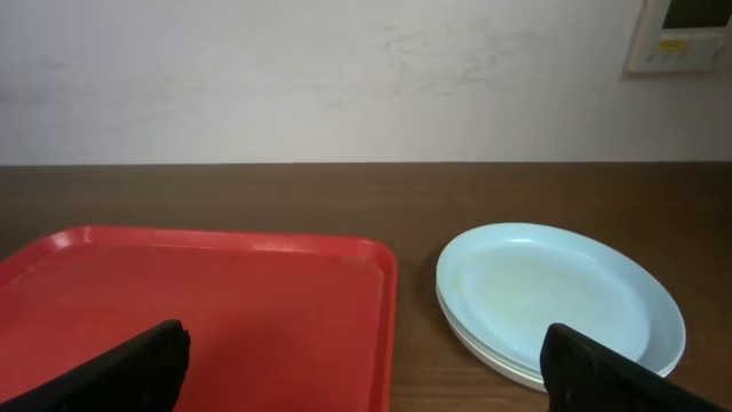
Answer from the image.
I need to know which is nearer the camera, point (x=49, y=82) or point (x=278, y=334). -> point (x=278, y=334)
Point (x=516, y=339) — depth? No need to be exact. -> approx. 29 centimetres
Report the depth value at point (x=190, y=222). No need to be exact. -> approx. 48 centimetres
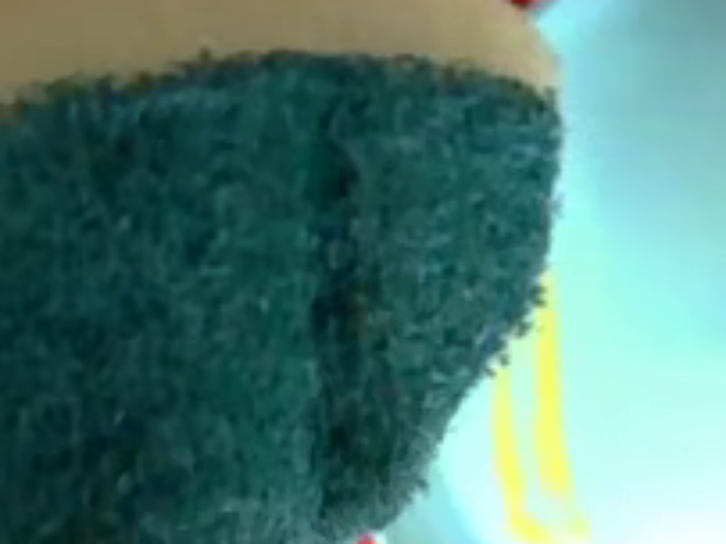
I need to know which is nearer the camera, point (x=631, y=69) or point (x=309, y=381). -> point (x=309, y=381)
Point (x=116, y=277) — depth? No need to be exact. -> approx. 6 centimetres
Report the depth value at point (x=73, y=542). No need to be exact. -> approx. 7 centimetres
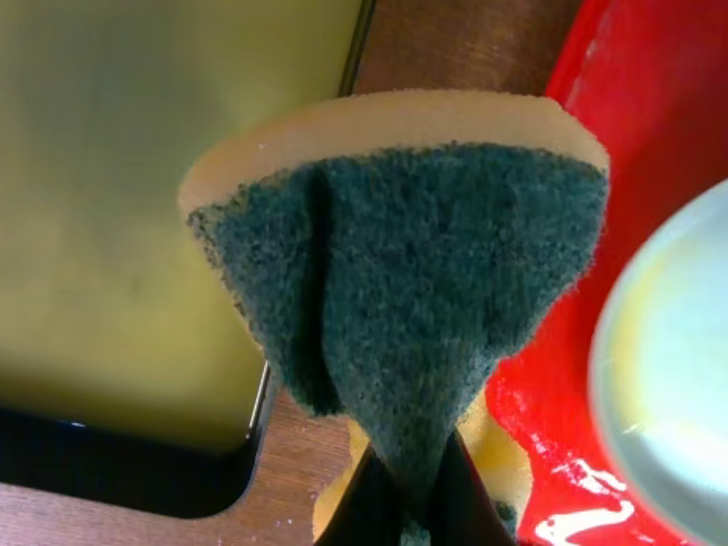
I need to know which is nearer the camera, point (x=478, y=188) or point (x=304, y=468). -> point (x=478, y=188)
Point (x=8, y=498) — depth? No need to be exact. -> approx. 26 centimetres
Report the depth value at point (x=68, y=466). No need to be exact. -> approx. 22 centimetres
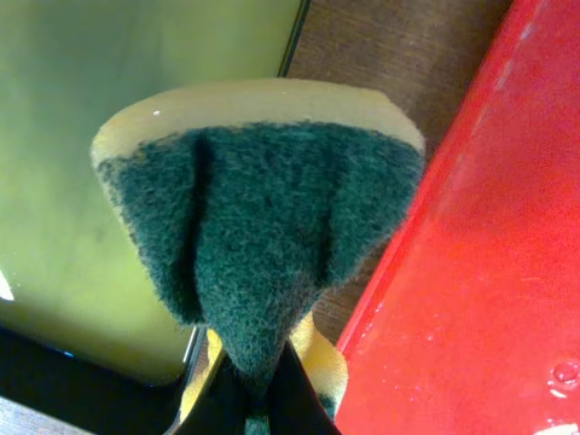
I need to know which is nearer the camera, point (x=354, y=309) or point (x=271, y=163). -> point (x=271, y=163)
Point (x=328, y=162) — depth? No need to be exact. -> approx. 6 centimetres
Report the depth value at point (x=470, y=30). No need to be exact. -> approx. 17 centimetres
